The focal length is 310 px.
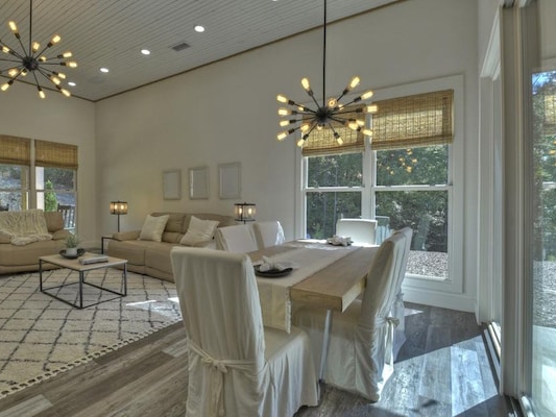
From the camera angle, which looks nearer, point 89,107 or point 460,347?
point 460,347

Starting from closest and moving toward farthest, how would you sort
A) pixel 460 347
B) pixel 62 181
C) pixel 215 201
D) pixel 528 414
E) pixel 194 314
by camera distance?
1. pixel 194 314
2. pixel 528 414
3. pixel 460 347
4. pixel 215 201
5. pixel 62 181

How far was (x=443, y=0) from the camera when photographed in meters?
3.73

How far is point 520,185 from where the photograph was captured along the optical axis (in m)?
1.96

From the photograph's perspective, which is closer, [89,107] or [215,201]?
[215,201]

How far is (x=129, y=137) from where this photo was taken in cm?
694

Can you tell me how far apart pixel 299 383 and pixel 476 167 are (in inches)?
121

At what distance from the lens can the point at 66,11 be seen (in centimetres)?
399

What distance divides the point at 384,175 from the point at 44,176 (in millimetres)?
7056

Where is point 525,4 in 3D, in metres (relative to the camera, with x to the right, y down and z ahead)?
(1.45, -1.20, 1.94)

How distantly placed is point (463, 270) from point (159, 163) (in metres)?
5.61

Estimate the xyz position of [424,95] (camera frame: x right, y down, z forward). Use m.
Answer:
(1.72, -1.34, 3.83)

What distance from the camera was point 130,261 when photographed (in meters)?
4.96

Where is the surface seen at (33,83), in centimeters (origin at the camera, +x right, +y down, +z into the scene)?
(-509, -259, 623)

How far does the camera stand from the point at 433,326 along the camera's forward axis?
3.15 metres

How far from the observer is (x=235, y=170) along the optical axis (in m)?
5.32

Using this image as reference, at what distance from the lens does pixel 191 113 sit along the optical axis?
5914 mm

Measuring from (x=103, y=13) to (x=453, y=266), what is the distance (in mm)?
5427

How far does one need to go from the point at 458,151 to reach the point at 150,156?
5607 mm

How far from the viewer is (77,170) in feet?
23.8

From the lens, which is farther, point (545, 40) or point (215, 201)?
point (215, 201)

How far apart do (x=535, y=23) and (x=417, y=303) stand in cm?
298

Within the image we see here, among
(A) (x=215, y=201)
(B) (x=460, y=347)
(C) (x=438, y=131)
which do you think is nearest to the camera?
(B) (x=460, y=347)
